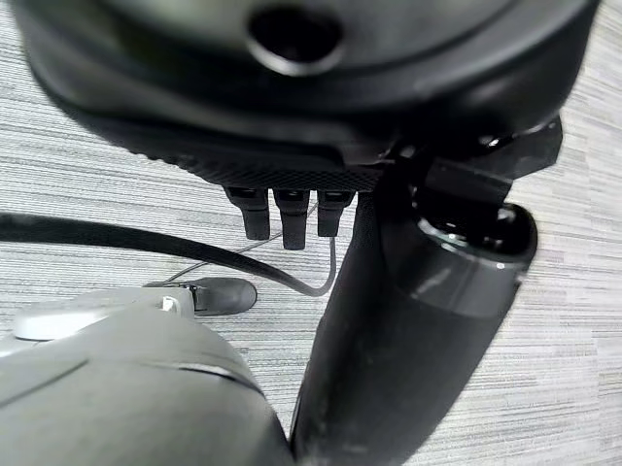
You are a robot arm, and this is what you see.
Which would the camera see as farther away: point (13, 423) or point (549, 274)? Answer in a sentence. Point (549, 274) is more distant.
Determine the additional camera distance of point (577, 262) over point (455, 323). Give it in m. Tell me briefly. About 0.701 m further away.
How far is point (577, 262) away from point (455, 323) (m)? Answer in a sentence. It's about 0.942 m.
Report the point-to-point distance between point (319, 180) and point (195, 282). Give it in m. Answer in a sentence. My estimate is 0.508 m.
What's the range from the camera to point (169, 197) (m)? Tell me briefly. Roughly 0.549 m from the viewpoint.
